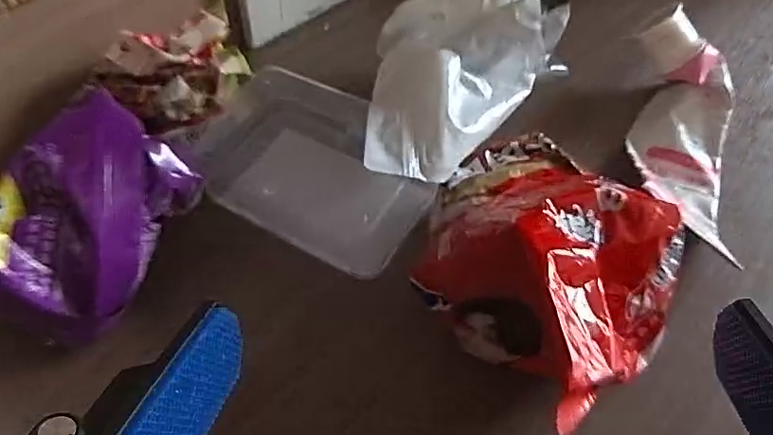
Can you estimate how wide the snack wrapper near [551, 267] actually is? A rough figure will do. Answer: roughly 8 centimeters
If I'm looking through this camera, how far away is the snack wrapper near [551, 267]? A rough figure will do. Answer: roughly 14 centimeters
